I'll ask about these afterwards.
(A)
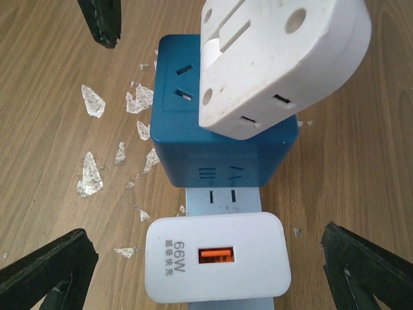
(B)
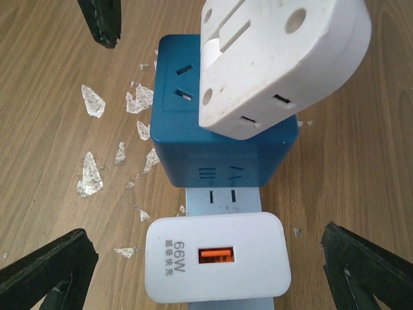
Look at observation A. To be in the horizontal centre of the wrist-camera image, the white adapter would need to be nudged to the left.
